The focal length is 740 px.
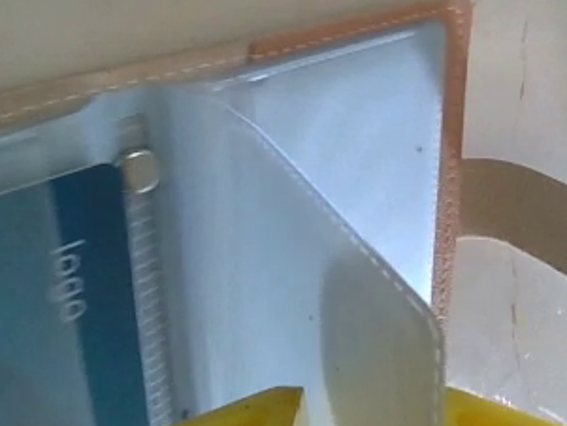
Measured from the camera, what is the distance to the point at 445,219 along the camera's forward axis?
0.572 ft

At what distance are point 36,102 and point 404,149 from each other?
0.264 ft

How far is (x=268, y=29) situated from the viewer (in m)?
0.12

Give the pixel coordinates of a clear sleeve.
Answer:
(375, 319)

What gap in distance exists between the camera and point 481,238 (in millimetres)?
193

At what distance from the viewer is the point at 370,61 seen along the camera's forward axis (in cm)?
13.8

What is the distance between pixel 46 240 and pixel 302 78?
0.05 m

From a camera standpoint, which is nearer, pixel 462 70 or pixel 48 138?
pixel 48 138

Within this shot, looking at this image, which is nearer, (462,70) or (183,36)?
(183,36)

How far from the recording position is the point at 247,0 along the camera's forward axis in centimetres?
11.5

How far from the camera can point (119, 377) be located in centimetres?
11.9

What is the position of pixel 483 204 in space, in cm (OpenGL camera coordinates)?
(4.8, 0.2, -17.6)

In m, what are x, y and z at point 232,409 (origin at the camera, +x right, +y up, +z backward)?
(-0.006, -0.022, -0.086)

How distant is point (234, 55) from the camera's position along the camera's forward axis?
0.12 metres

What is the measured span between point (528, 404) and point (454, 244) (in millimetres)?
102

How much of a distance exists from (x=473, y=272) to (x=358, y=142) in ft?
0.23

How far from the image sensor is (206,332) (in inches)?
4.79

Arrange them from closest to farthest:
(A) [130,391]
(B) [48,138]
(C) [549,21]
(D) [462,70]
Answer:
(B) [48,138]
(A) [130,391]
(D) [462,70]
(C) [549,21]
